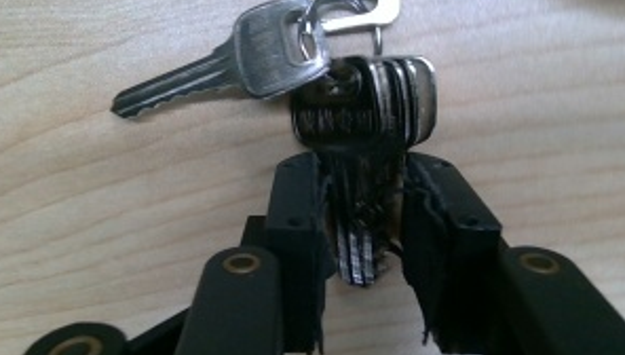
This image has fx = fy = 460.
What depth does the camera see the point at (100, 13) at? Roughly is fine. 11 centimetres
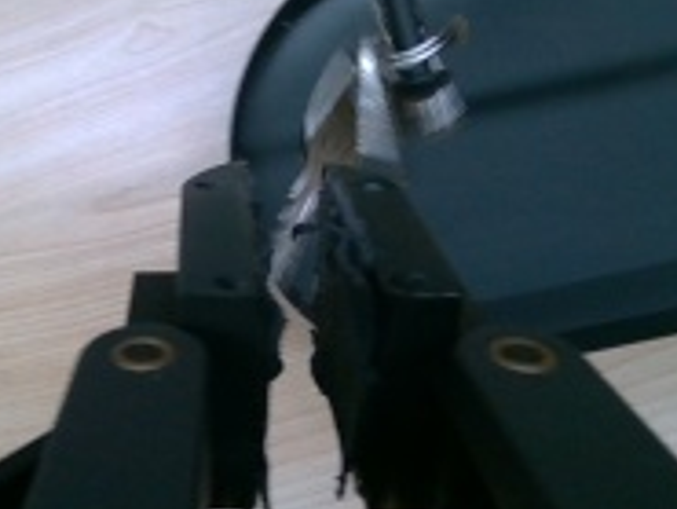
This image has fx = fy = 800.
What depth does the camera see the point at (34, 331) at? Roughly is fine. 31 centimetres
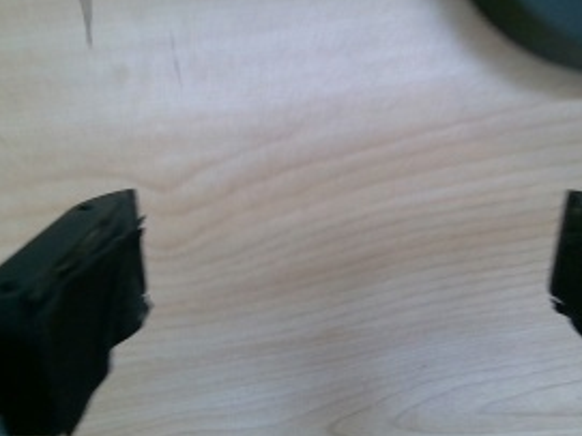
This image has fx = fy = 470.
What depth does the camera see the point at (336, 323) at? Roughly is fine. 20 centimetres
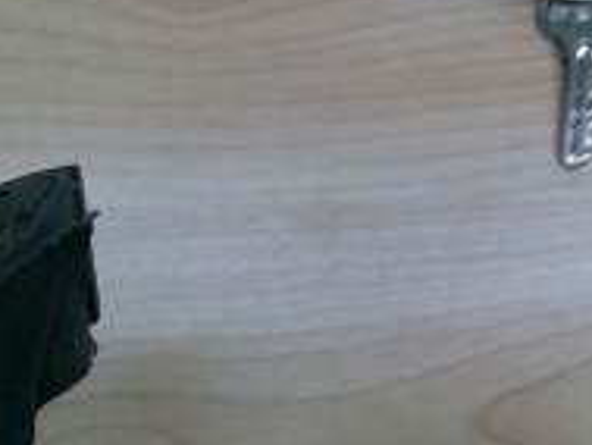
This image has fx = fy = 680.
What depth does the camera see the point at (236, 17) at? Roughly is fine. 15 centimetres
